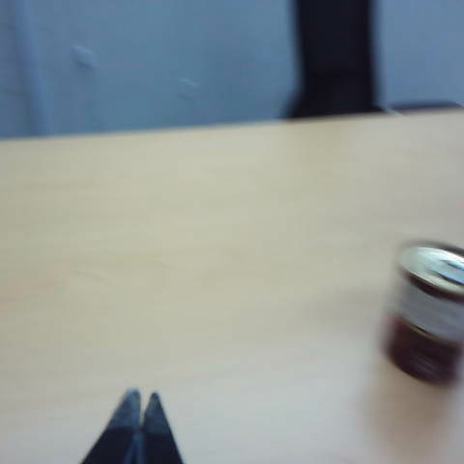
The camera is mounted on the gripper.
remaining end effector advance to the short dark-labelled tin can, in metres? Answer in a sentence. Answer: For the fingertips to be even with the short dark-labelled tin can, the arm must advance 0.148 meters.
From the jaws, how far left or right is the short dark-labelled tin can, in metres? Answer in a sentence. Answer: The lateral shift required before the jaws line up with the short dark-labelled tin can is 0.158 meters to the right.
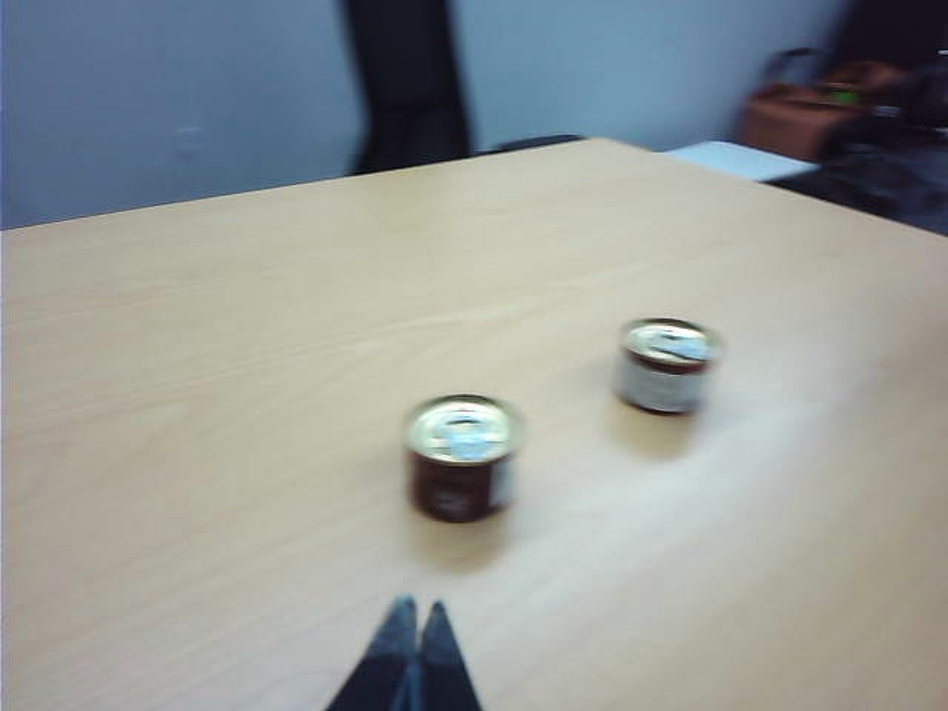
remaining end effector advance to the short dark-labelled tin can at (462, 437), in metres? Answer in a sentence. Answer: For the fingertips to be even with the short dark-labelled tin can at (462, 437), the arm must advance 0.192 meters.
